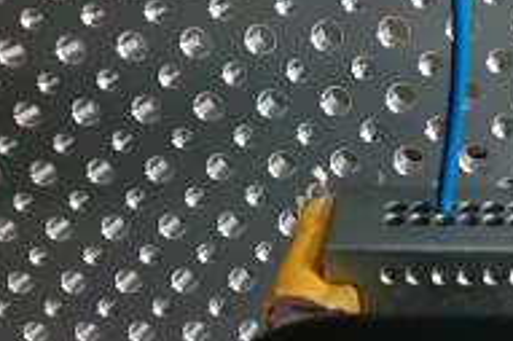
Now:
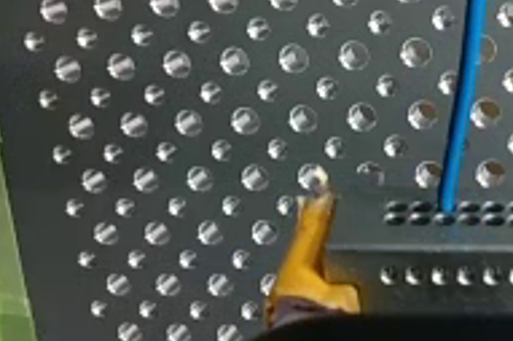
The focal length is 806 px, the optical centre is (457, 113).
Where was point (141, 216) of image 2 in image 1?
[96, 209]
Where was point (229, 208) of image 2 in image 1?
[192, 199]
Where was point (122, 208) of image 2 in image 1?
[75, 201]
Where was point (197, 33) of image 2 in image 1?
[153, 13]
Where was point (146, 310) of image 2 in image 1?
[105, 308]
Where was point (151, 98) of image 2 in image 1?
[104, 83]
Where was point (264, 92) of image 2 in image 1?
[229, 76]
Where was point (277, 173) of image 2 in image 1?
[245, 161]
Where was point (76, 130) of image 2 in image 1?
[22, 119]
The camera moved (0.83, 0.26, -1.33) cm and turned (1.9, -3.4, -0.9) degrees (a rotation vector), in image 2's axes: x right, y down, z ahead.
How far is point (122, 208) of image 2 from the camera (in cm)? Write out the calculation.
Match in image 1: (75, 201)
Lens distortion: small
Corrected for the turn = (75, 201) rotated by (-1.9, 3.4, 0.9) degrees = (129, 220)
Disparity in y = 220 - 208 = 12 px
Pixels from centre = 220 - 113 = 107 px
Depth = (focal length × move down - pixels from centre × move ahead) / disparity = (806 × 0.26 - 107 × (-1.33)) / 12 = (209.56 - (-142.31)) / 12 = 351.87 / 12 = 29.3 cm
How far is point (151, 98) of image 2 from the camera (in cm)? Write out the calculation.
Match in image 1: (104, 83)
Lens distortion: small
Corrected for the turn = (104, 83) rotated by (-1.9, 3.4, 0.9) degrees = (160, 105)
Disparity in x = 160 - 151 = 9 px, too small to triangulate
Depth ≈ 27.0 cm
